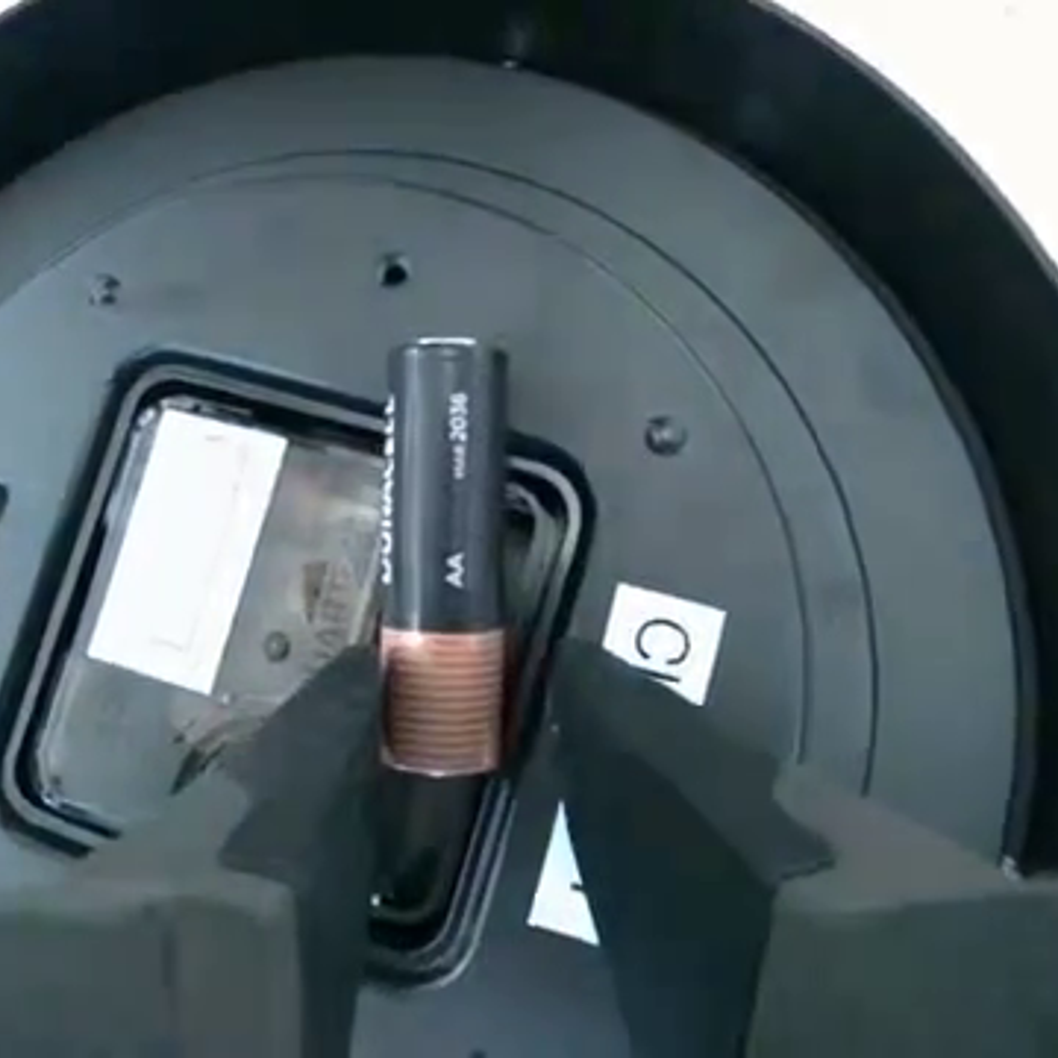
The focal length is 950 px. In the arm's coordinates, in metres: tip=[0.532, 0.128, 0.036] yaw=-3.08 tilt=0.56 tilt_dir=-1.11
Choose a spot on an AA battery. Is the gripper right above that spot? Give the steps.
AA battery: at (436, 589)
Going straight down, the gripper lands at: (488, 693)
Gap right in the image ~ -0.003 m
Gap up in the image ~ 0.010 m
Image right, in the arm's axes = (cos(yaw), sin(yaw)) = (cos(-3.08), sin(-3.08)) = (-0.998, -0.062)
Image up, in the arm's axes = (-sin(yaw), cos(yaw)) = (0.062, -0.998)
Move = gap right * image right + gap up * image up = -0.003 * (-0.998, -0.062) + 0.010 * (0.062, -0.998) = (0.004, -0.010) m
Goal = tip + move = (0.532, 0.128) + (0.004, -0.010) = (0.536, 0.118) m
Length of the move = sqrt(0.004**2 + (-0.010)**2) = 0.011 m
Lined up (within 0.02 m)? 0.011 < 0.02, so yes
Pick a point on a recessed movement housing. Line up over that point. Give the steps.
Recessed movement housing: at (224, 633)
Going straight down, the gripper lands at: (488, 693)
Gap right in the image ~ -0.035 m
Gap up in the image ~ 0.007 m
Image right, in the arm's axes = (cos(yaw), sin(yaw)) = (cos(-3.08), sin(-3.08)) = (-0.998, -0.062)
Image up, in the arm's axes = (-sin(yaw), cos(yaw)) = (0.062, -0.998)
Move = gap right * image right + gap up * image up = -0.035 * (-0.998, -0.062) + 0.007 * (0.062, -0.998) = (0.035, -0.005) m
Goal = tip + move = (0.532, 0.128) + (0.035, -0.005) = (0.567, 0.123) m
Length of the move = sqrt(0.035**2 + (-0.005)**2) = 0.035 m
Lined up before the move (within 0.02 m)? 0.035 >= 0.02, so no
